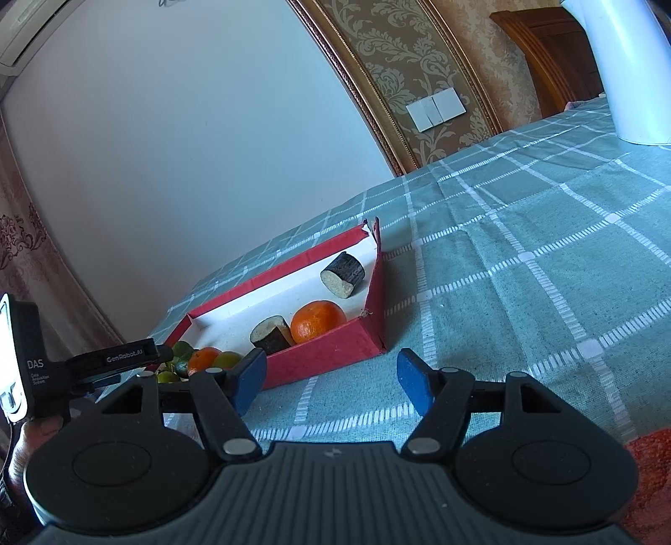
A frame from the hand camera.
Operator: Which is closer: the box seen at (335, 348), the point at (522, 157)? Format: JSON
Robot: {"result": "box seen at (335, 348)"}
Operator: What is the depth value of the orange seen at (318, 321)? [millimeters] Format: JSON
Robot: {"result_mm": 237}
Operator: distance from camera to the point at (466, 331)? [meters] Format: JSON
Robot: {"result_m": 0.18}
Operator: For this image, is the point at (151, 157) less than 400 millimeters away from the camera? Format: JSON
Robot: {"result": false}
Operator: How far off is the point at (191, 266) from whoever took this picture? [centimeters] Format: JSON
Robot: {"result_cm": 102}
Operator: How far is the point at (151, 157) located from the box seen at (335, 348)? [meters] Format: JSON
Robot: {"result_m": 1.02}
